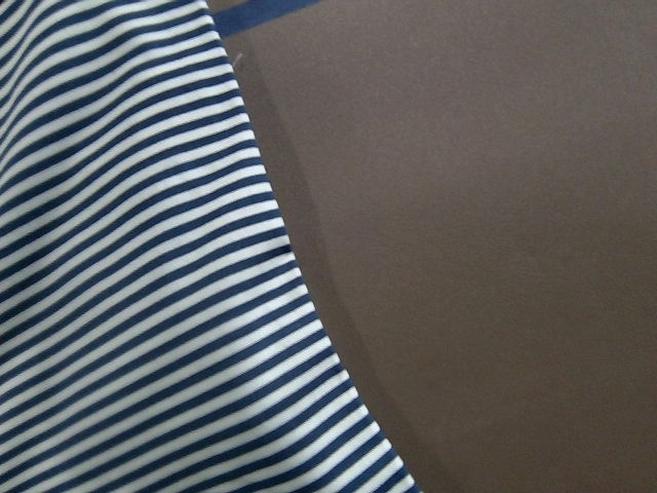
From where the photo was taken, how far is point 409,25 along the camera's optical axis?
16.4 cm

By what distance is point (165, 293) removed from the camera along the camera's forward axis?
13.5cm

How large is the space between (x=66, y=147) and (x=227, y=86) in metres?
0.05

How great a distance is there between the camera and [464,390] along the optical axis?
155 millimetres

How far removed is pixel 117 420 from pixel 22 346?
38 mm

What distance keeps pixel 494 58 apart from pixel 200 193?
0.11 meters

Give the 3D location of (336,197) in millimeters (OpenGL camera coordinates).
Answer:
(2, 16, -163)

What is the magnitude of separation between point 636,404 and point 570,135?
88 millimetres

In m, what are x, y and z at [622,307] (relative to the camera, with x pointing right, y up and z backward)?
(0.093, -0.020, -0.151)

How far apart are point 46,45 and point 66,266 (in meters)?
0.07

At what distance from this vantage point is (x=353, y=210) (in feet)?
0.53

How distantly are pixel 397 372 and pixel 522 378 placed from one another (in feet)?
0.13

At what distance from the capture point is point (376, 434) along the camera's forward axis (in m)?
0.14

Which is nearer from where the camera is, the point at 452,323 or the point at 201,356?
the point at 201,356

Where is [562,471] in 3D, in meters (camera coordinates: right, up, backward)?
(0.074, -0.072, -0.150)

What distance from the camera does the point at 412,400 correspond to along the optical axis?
15.6cm

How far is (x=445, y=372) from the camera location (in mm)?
156

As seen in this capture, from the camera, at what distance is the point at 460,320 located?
15.6 centimetres

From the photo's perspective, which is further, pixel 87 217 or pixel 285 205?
pixel 285 205

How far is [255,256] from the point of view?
143 millimetres
